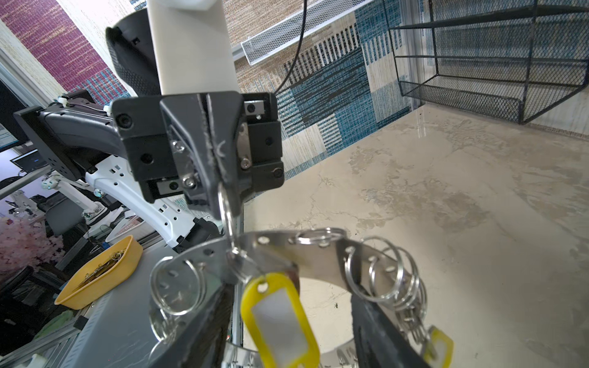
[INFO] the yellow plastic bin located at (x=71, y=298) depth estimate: 634 mm
